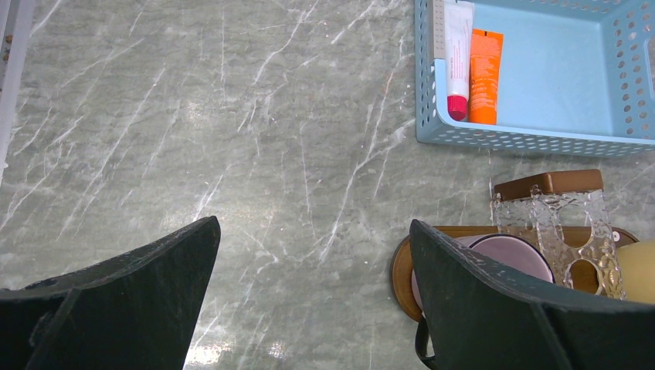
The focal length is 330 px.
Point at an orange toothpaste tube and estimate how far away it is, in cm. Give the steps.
Location: (485, 40)
Edge pixels: (470, 75), (498, 78)
Size in pixels = √((498 - 470)² + (78 - 75)²) = 28 px
Actual size ≈ 3.1 cm
Distance from the camera = focal length × actual size / size in pixels = 330 × 3.1 / 28 = 36.5 cm
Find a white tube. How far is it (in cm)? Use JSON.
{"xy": [458, 17], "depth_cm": 40.0}
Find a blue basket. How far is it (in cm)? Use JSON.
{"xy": [576, 98], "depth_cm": 42.5}
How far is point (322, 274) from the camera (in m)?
0.343
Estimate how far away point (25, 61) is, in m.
0.330
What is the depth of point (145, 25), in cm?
35.4
